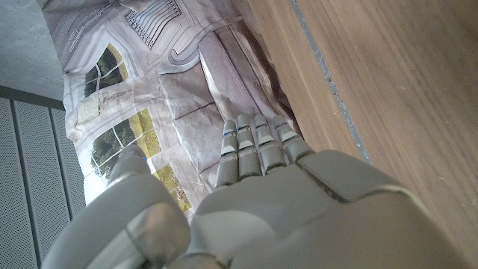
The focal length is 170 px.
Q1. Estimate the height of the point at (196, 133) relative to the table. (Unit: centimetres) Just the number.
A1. 30

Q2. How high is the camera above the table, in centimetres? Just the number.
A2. 14

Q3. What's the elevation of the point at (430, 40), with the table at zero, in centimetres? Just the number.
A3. 0

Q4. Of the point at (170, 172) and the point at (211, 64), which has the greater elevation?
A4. point at (170, 172)

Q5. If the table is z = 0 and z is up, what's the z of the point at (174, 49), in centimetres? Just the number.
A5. 30

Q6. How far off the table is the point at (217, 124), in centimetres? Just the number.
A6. 23

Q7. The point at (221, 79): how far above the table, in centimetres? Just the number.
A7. 18

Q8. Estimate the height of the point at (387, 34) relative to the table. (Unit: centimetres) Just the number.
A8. 0

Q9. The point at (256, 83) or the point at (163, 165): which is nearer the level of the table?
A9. point at (256, 83)

